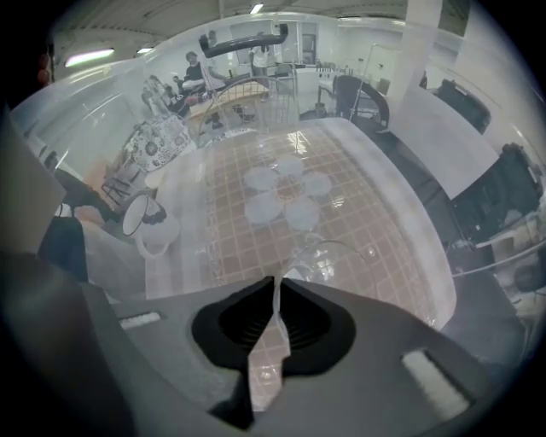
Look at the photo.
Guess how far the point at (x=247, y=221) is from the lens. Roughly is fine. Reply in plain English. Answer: Seen from the camera, the point at (x=247, y=221) lies at a depth of 0.23 m.
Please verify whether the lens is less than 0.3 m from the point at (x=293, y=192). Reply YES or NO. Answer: YES
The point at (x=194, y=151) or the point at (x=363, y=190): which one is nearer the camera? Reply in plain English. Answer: Between the point at (x=194, y=151) and the point at (x=363, y=190), the one more in the foreground is the point at (x=363, y=190).
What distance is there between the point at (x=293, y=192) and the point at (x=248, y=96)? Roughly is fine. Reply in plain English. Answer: From the point at (x=293, y=192) to the point at (x=248, y=96) it is 0.28 m.
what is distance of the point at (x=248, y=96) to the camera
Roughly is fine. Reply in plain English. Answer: Seen from the camera, the point at (x=248, y=96) lies at a depth of 0.26 m.
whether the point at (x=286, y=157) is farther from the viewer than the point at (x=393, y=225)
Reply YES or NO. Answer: YES
